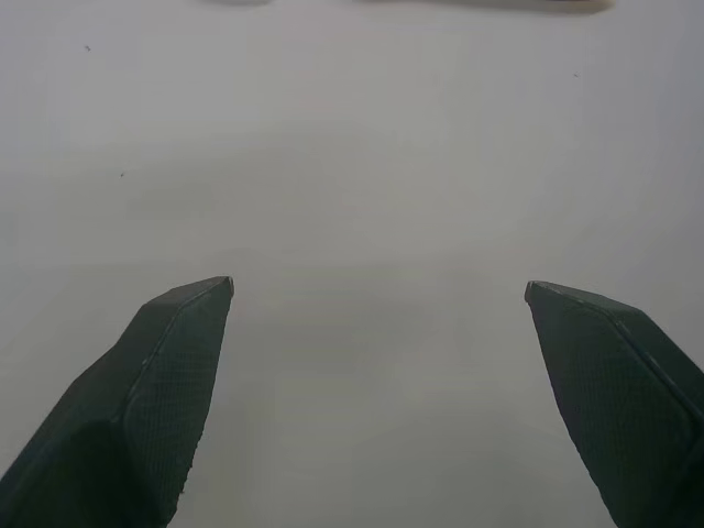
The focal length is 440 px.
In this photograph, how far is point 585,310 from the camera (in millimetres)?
78

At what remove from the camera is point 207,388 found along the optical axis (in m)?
0.083

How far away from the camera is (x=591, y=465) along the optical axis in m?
0.075

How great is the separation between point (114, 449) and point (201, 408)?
0.024m

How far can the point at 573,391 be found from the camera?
0.081 meters

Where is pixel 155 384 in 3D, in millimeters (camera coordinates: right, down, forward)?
(-29, 18, 63)

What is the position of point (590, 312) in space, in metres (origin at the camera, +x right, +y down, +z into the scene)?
(0.042, 0.008, 0.077)

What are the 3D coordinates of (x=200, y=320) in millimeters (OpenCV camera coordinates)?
(-28, 10, 81)

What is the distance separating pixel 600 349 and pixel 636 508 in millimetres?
24

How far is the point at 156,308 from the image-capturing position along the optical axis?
0.073m

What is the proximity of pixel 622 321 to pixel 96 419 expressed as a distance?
3.14 inches

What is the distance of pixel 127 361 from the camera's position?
6.3 cm

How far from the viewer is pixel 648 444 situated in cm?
6.3

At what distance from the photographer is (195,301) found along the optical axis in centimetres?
7.9

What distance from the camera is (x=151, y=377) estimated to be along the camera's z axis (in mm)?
63

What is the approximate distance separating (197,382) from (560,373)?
0.227ft
